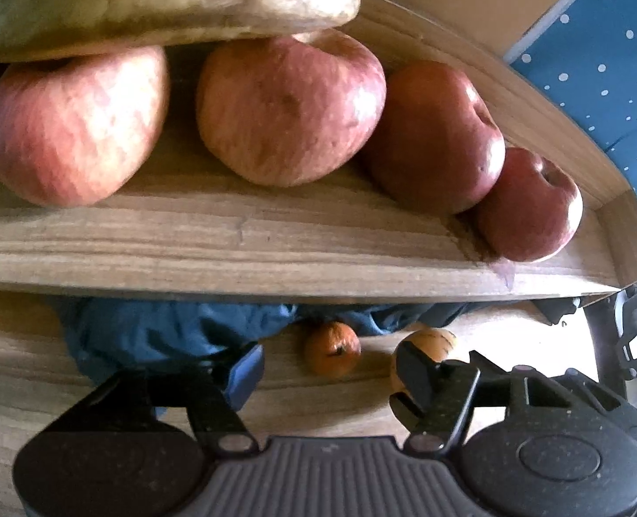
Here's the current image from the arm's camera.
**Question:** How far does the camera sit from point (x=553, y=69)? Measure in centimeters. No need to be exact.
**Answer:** Roughly 14 centimeters from the viewpoint.

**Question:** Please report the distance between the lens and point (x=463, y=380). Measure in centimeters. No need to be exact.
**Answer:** I'd estimate 8 centimeters.

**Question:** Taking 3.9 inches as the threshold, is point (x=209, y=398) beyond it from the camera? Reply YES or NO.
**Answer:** NO

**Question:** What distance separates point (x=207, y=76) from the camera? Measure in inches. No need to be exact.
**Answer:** The camera is 3 inches from point (x=207, y=76).

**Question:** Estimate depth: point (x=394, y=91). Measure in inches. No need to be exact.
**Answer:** Estimated at 4 inches.

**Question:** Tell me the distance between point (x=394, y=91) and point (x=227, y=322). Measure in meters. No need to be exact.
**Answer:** About 0.11 meters.

